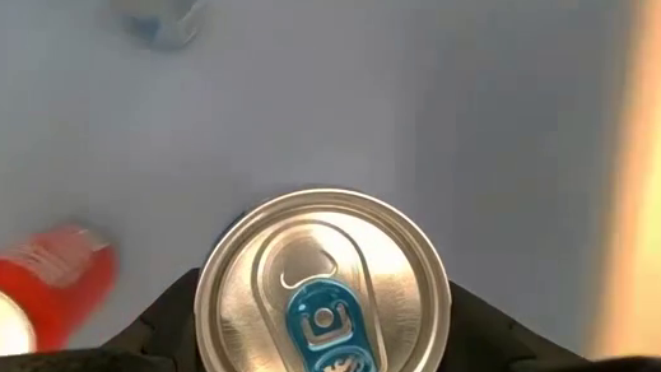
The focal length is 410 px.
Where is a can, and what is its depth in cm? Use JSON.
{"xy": [321, 308], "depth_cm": 8.2}
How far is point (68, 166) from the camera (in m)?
0.275
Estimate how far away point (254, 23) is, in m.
0.281
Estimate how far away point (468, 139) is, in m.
0.314
